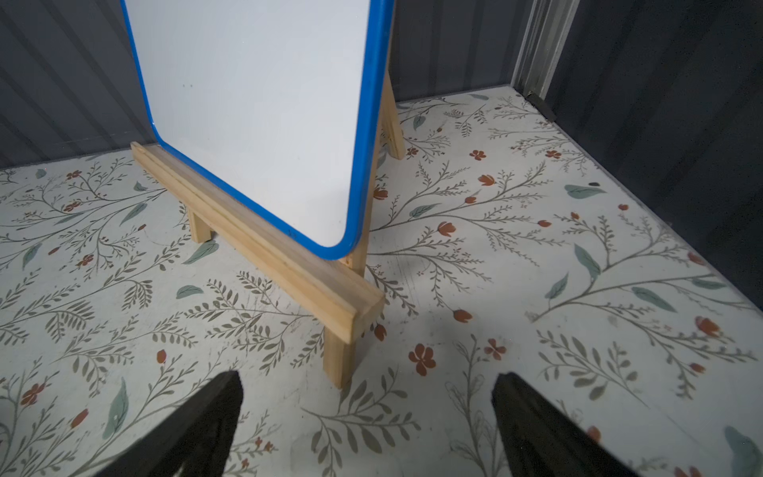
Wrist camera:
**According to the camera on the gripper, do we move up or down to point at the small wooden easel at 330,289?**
Up

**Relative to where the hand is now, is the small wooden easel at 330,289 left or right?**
Left

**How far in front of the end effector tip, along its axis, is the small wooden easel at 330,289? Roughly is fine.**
0.02 m

